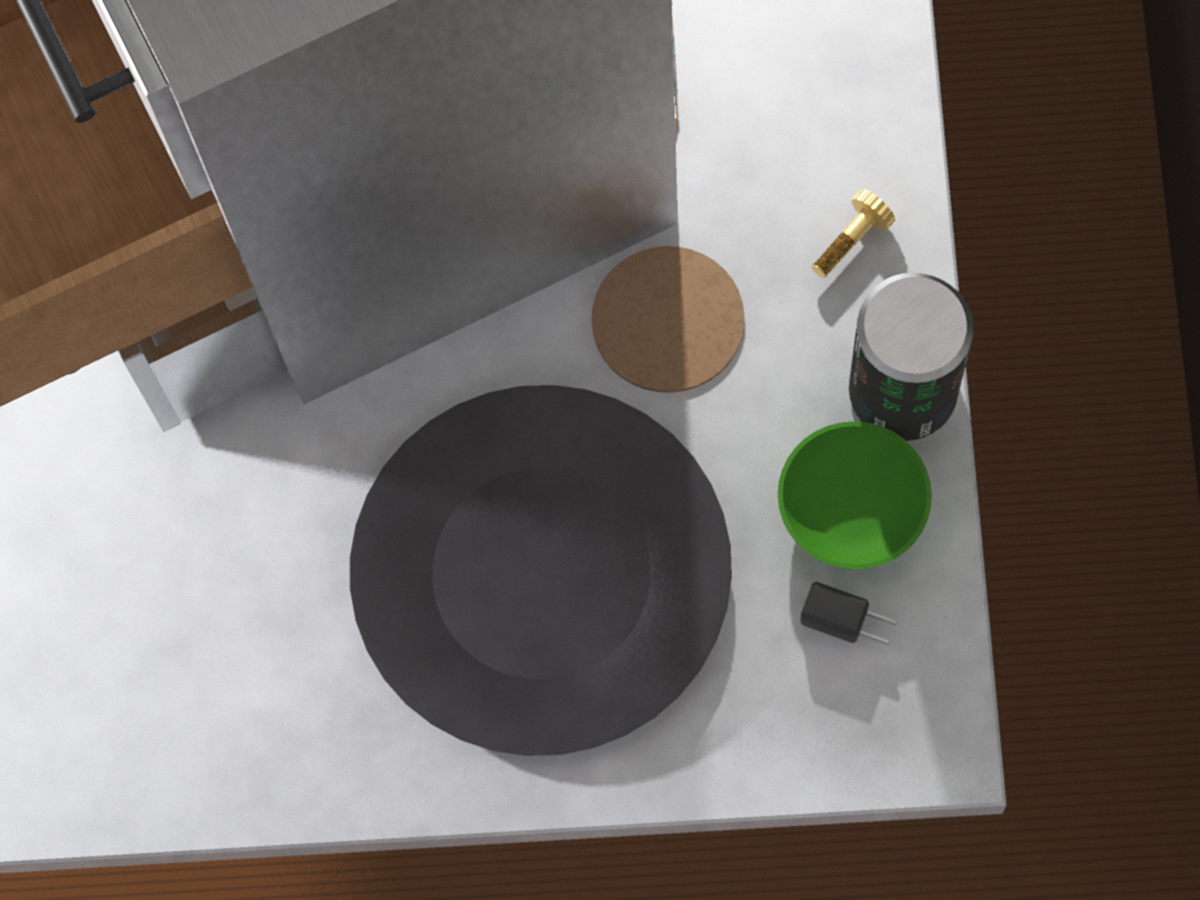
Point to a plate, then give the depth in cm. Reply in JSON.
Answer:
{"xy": [540, 570], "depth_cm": 186.0}

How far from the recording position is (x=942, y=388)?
179.1 cm

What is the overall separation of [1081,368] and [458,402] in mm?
978

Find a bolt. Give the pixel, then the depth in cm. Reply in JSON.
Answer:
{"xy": [855, 230], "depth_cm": 189.9}

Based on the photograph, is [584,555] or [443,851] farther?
[443,851]

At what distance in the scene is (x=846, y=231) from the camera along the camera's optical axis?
189.9 centimetres

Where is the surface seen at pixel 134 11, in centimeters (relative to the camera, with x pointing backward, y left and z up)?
(-147.2, 21.9, 20.7)

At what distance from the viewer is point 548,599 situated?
185.5 centimetres

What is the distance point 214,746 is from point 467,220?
0.350m

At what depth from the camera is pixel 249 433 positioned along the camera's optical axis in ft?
6.219

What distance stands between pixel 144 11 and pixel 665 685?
55.6 cm

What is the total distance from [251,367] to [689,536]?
27.9 centimetres

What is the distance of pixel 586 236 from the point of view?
1.869m

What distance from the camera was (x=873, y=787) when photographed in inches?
71.64

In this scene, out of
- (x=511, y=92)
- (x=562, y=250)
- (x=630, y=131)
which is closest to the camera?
(x=511, y=92)

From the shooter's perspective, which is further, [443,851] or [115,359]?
[443,851]

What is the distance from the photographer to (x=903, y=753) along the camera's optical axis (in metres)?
1.825

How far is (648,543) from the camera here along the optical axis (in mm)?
1862

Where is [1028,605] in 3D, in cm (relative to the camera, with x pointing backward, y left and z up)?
(-267.2, -36.7, -13.3)
